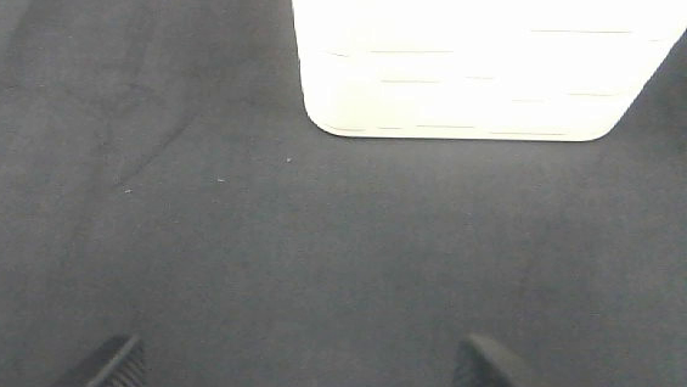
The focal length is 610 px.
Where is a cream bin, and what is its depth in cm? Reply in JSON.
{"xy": [468, 48], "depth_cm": 34.5}
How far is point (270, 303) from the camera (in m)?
0.358
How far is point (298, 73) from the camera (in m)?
0.462
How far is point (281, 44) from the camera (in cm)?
48.0
